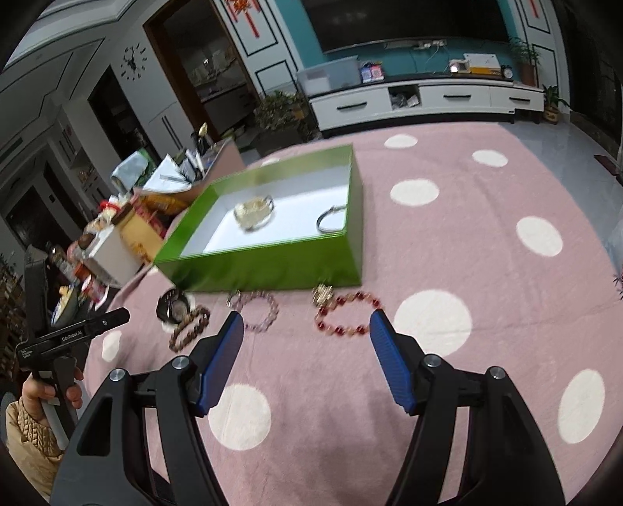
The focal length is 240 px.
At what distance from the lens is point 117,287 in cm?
45.5

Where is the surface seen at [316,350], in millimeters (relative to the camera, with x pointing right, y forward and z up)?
(8, 209, -89)

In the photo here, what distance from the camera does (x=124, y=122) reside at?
8.619 feet

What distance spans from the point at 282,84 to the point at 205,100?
138.8 centimetres

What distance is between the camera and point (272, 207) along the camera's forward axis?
0.401 metres

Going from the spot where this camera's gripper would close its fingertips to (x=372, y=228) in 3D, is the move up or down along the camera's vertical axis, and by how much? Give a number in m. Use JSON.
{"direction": "up", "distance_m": 0.068}

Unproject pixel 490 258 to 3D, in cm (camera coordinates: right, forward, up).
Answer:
(19.3, 20.1, -0.5)

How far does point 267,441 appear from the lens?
0.157 m

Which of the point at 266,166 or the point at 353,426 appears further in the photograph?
the point at 266,166

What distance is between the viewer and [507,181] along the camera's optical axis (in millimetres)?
261

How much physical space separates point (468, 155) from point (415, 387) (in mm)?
432

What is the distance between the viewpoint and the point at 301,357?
20.9cm

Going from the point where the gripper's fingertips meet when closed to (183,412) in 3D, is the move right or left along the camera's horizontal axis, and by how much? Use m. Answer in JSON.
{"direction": "left", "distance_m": 0.038}

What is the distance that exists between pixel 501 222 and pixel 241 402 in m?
0.353

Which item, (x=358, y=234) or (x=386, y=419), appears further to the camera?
(x=358, y=234)

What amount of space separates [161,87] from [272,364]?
3.017 m

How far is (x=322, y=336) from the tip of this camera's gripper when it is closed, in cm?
9.8

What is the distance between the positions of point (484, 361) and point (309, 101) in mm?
1899

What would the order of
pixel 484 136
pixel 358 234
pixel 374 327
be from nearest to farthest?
pixel 374 327 < pixel 358 234 < pixel 484 136

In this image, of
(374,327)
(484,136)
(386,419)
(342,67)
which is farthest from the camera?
(342,67)

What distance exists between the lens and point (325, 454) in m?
0.137

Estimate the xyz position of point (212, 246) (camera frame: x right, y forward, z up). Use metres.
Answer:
(-0.166, 0.393, 0.011)

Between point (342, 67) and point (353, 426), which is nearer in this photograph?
point (353, 426)

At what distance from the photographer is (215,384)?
0.075 metres

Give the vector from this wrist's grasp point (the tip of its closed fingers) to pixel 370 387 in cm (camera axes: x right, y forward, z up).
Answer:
(5.0, 3.9, -7.2)

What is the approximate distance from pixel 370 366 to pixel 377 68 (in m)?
1.937

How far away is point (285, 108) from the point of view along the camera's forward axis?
1.758 metres
